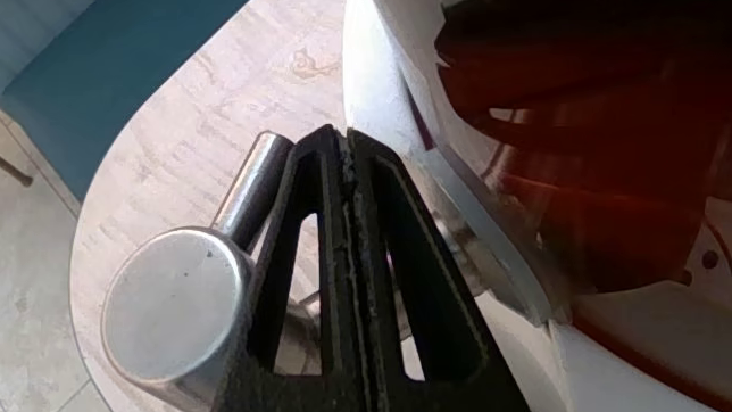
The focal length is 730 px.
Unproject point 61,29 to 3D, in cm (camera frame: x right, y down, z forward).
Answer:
(-45.1, -26.3, 104.0)

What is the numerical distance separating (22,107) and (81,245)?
2.143 ft

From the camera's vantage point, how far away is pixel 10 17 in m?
0.986

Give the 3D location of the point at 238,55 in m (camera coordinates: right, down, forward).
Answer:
(-0.086, -0.101, 0.487)

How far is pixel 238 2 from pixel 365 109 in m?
0.854

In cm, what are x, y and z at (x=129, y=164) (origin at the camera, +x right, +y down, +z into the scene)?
(-15.8, -2.8, 47.5)

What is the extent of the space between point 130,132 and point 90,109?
1.685 feet

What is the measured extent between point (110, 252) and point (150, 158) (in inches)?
2.63

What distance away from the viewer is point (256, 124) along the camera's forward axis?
456mm

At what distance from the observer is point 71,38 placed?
101.8 centimetres

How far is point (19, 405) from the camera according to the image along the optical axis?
1.317 m

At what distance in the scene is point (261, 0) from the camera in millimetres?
503

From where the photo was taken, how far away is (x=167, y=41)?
37.68 inches

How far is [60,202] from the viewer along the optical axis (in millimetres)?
1518

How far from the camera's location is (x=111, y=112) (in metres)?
0.935

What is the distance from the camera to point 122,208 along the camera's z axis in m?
0.462
